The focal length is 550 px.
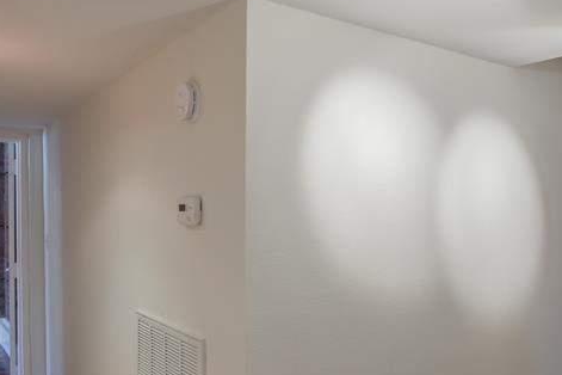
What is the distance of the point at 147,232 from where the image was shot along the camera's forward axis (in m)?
2.54

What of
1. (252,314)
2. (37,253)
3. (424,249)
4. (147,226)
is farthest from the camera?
(37,253)

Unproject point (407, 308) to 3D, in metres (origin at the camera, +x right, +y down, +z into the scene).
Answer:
(0.49, 0.47, 2.06)

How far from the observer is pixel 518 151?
2448mm

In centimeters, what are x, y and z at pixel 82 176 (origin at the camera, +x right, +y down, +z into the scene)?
(-117, -6, 357)

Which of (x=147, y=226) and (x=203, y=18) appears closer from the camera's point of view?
(x=203, y=18)

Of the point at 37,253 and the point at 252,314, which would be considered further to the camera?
the point at 37,253

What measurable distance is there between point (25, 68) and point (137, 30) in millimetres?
910

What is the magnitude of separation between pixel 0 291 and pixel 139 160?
18.3 ft

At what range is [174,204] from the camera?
2270 millimetres

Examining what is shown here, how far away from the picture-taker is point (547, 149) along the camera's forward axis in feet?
8.43

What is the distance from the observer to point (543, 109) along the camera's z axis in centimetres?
257

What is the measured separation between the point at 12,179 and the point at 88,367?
211cm

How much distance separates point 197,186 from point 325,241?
0.52 m

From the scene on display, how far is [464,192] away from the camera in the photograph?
2248 mm

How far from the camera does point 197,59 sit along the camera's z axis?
2112 millimetres

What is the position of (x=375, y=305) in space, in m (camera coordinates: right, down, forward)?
(0.35, 0.43, 1.98)

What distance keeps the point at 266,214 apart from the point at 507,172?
1246 mm

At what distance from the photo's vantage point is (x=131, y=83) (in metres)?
2.77

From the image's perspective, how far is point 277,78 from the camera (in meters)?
1.82

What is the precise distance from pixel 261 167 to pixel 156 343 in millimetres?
1017

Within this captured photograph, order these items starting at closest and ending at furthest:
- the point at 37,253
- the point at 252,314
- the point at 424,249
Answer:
the point at 252,314
the point at 424,249
the point at 37,253

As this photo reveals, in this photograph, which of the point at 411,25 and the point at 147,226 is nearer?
the point at 411,25
